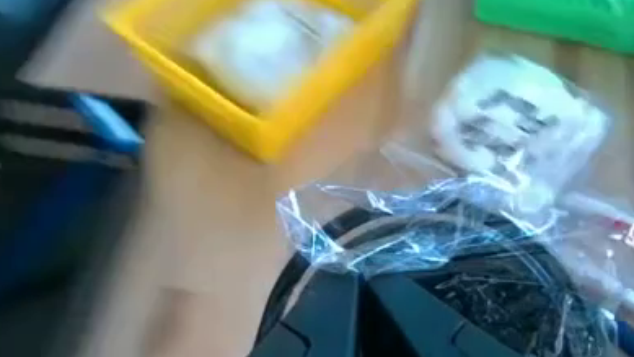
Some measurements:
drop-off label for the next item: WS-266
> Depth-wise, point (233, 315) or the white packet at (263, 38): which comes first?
Point (233, 315)
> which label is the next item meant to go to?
it's meant to go to WS-266.
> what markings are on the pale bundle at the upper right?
it has blurry dark patches across its whitish surface.
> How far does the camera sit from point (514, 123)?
10.8 inches
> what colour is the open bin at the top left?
bright yellow
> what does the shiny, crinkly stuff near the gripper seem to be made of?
it looks like thin clear plastic.
